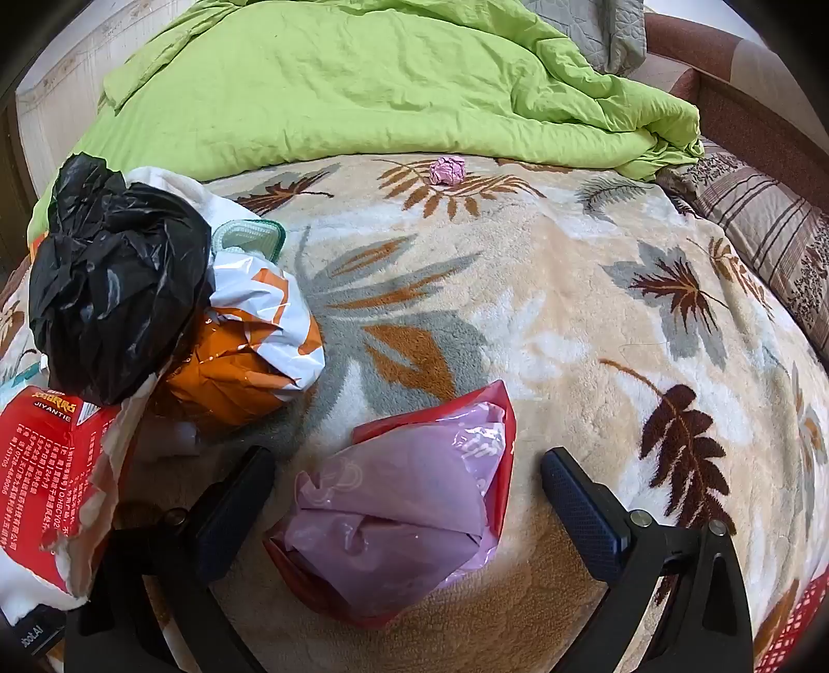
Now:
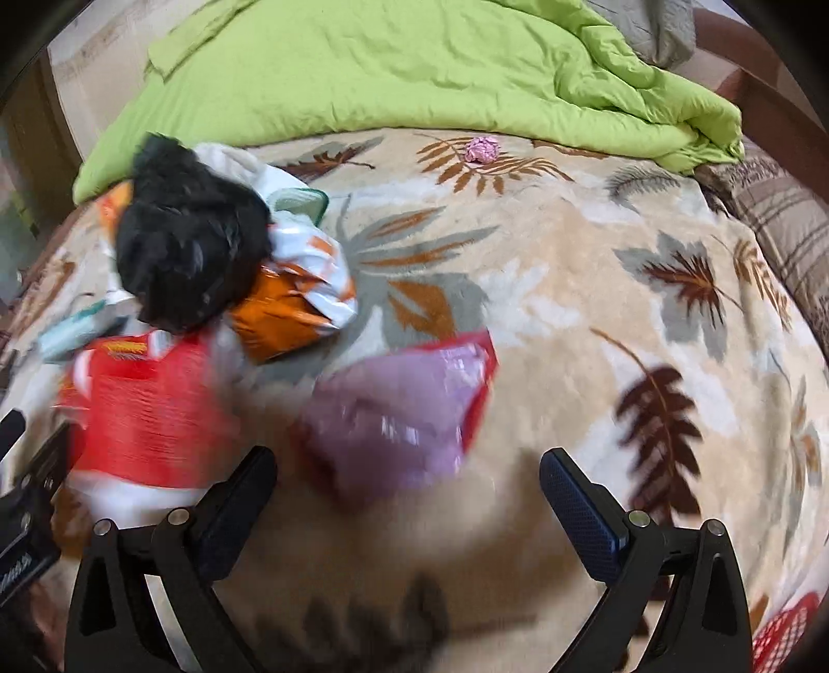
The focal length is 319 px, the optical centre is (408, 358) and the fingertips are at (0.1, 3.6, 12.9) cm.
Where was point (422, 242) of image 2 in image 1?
[396, 276]
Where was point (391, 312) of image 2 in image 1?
[371, 366]
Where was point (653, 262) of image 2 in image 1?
[641, 274]
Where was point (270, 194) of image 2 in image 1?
[217, 227]
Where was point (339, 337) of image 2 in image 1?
[312, 403]
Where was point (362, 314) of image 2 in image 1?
[336, 371]
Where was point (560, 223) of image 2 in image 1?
[546, 243]
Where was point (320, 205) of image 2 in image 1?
[276, 239]
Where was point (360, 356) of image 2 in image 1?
[343, 426]
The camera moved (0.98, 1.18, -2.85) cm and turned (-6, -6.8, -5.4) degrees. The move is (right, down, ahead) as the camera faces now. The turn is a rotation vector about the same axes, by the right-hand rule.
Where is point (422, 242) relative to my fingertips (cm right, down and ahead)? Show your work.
Match in image 1: (396, 276)
Lens distortion: small
With the camera's turn undone = (396, 276) rotated by (6, 6.8, 5.4) degrees = (444, 240)
Disparity in x = 444 - 422 = 22 px
Pixels from centre = 444 - 408 = 36 px
Depth = (focal length × move right - pixels from centre × move ahead) / disparity = (319 × 0.98 - 36 × (-2.85)) / 22 = (312.62 - (-102.6)) / 22 = 415.22 / 22 = 18.9 cm
Right of the camera ≈ 0.8 cm
Down from the camera ≈ -7.2 cm
Offset = (right, down, depth) - fingertips = (0.8, -7.2, 18.9) - (0.1, 3.6, 12.9) = (0.7, -10.8, 6.0) cm
Between the fingers? no
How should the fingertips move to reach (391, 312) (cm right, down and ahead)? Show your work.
Match in image 1: (371, 366)
Lens distortion: small
With the camera's turn undone = (371, 366) rotated by (6, 6.8, 5.4) degrees = (410, 331)
Disparity in x = 410 - 391 = 19 px
Pixels from centre = 410 - 408 = 2 px
Depth = (focal length × move right - pixels from centre × move ahead) / disparity = (319 × 0.98 - 2 × (-2.85)) / 19 = (312.62 - (-5.7)) / 19 = 318.32 / 19 = 16.8 cm
Right of the camera = (x - centre x) × depth / focal length = (391 - 408) × 16.8 / 319 = -0.9 cm
Down from the camera = (y - centre y) × depth / focal length = (312 - 358) × 16.8 / 319 = -2.4 cm
Offset = (right, down, depth) - fingertips = (-0.9, -2.4, 16.8) - (0.1, 3.6, 12.9) = (-1.0, -6.0, 3.9) cm
Between the fingers? no
